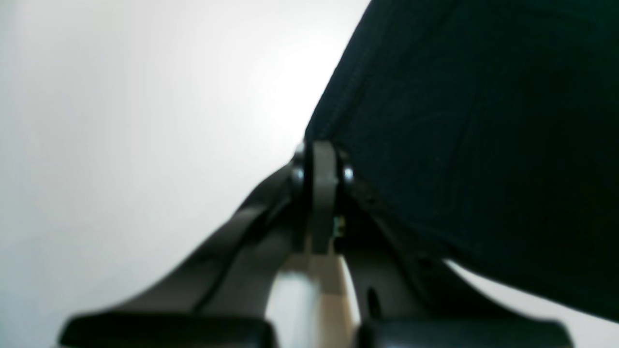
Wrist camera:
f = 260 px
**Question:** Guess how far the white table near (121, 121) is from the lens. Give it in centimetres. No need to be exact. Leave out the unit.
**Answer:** 12

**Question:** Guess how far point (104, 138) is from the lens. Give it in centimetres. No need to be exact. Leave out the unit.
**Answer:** 11

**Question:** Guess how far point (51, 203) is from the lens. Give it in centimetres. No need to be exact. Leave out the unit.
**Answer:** 11

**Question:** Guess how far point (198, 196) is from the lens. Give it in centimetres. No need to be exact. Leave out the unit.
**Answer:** 11

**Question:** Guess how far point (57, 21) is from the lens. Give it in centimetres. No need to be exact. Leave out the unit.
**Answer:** 12

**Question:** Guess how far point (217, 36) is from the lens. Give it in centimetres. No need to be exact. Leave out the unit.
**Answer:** 13

